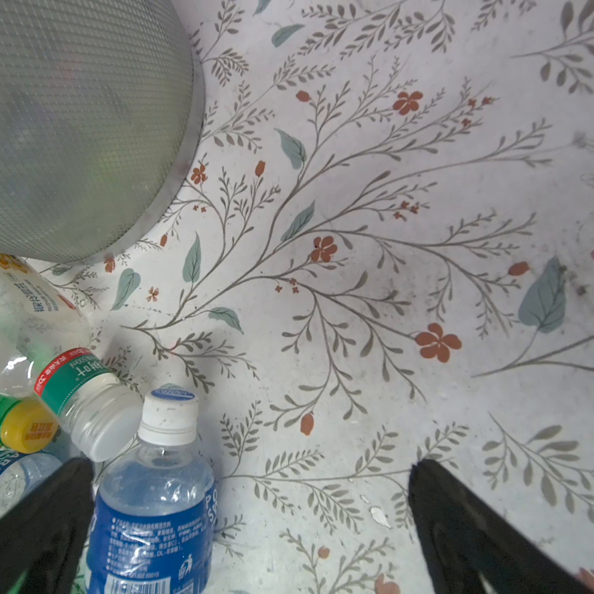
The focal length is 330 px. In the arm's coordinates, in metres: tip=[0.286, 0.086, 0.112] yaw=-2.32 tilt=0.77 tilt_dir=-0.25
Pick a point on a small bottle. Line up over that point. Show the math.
Small bottle: pixel (14, 326)
Going straight down, the gripper lands at: (326, 418)
Error right in the image ≈ -0.183 m
Error up in the image ≈ 0.050 m
Image right, in the arm's axes = (cos(yaw), sin(yaw)) = (cos(-2.32), sin(-2.32)) = (-0.681, -0.732)
Image up, in the arm's axes = (-sin(yaw), cos(yaw)) = (0.732, -0.681)
Move = error right × image right + error up × image up = -0.183 × (-0.681, -0.732) + 0.050 × (0.732, -0.681) = (0.161, 0.100) m
New position = tip + move = (0.286, 0.086) + (0.161, 0.100) = (0.447, 0.186) m
Distance to move = √(0.161² + 0.100²) = 0.190 m
Already lined up (within 0.02 m)? 0.190 ≥ 0.02, so no
